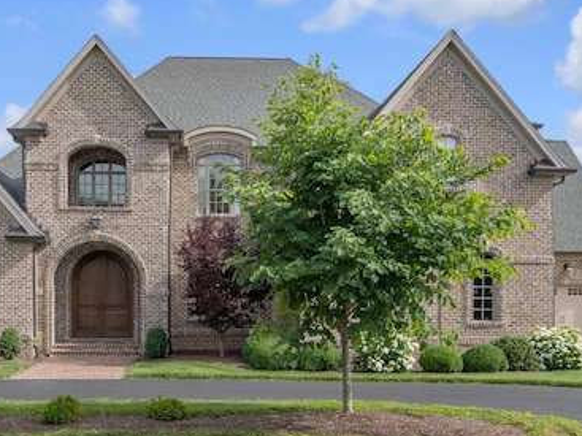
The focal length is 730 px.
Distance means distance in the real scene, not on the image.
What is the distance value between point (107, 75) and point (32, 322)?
302 inches

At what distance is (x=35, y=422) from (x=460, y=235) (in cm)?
687

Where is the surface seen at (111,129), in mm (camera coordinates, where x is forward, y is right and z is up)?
(21451, -5396, 2684)

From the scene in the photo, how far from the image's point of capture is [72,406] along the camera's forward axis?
428 inches

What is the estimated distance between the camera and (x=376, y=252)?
9.75 m

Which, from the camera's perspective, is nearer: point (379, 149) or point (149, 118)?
point (379, 149)

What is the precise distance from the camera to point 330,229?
33.9 ft

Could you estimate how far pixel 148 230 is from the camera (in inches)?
854

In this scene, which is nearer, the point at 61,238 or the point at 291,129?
the point at 291,129

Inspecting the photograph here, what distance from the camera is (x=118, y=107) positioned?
21442 mm

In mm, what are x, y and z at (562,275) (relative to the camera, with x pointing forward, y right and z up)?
(25735, 9101, -1931)

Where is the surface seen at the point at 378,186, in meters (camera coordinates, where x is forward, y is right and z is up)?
(10.35, 1.21, 0.44)

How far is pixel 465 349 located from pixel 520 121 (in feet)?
22.5

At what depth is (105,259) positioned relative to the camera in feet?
73.9

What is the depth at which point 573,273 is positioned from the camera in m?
25.9

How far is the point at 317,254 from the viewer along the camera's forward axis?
10121 mm

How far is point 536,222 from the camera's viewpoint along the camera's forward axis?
22342 mm

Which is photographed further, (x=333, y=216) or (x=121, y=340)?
(x=121, y=340)

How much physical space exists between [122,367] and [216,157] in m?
7.41

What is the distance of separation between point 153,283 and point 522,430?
12922 millimetres

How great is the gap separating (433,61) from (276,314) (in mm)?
13223
